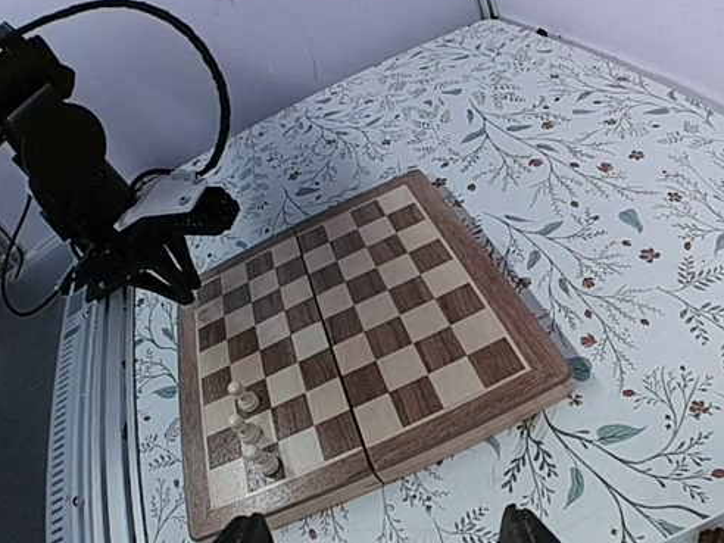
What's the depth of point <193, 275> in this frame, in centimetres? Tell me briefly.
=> In camera coordinates, point <193, 275> has a depth of 42.9 cm.
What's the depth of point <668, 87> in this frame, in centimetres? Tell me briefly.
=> In camera coordinates, point <668, 87> has a depth of 51.1 cm.
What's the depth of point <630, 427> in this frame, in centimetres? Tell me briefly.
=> In camera coordinates, point <630, 427> has a depth of 28.1 cm.
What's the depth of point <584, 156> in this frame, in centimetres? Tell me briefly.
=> In camera coordinates, point <584, 156> has a depth of 47.4 cm.
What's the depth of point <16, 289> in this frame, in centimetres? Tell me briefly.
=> In camera coordinates, point <16, 289> has a depth of 75.1 cm.
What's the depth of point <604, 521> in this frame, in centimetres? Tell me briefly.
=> In camera coordinates, point <604, 521> has a depth of 24.8 cm.
